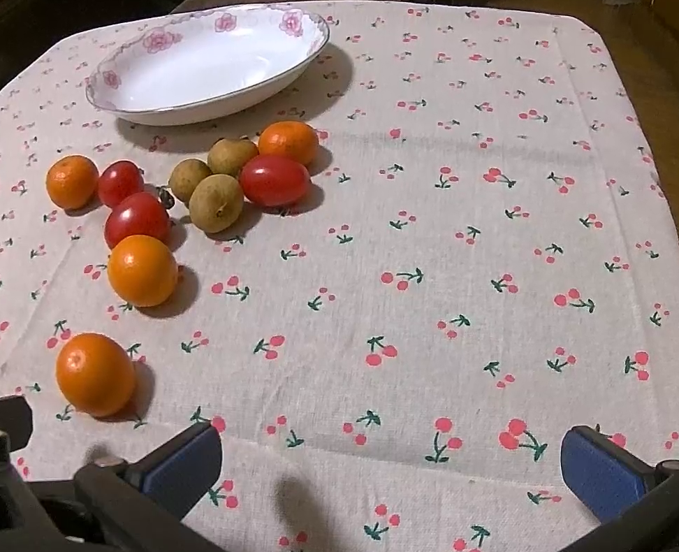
What is the depth value of the spot at pixel (x=624, y=263)?
It's 23.5 cm away.

please estimate depth for the spot at pixel (x=441, y=494)
Estimated at 17.2 cm.

For this image, determine the depth of the spot at pixel (x=642, y=312).
21.6 cm from the camera.

Which is at less depth: the spot at pixel (x=353, y=202) or the spot at pixel (x=478, y=418)?
Going with the spot at pixel (x=478, y=418).

